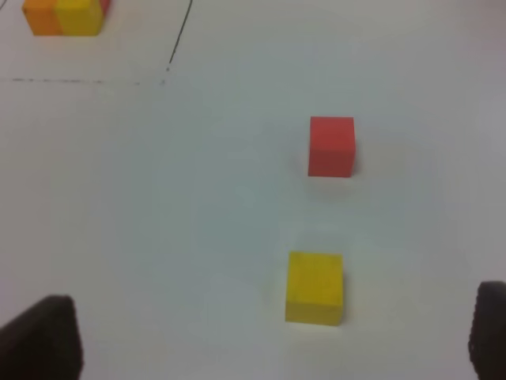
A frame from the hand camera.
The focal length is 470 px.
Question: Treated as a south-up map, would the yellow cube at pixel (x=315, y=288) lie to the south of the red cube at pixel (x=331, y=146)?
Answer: No

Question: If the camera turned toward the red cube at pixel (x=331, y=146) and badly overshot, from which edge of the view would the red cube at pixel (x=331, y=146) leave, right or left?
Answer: Left

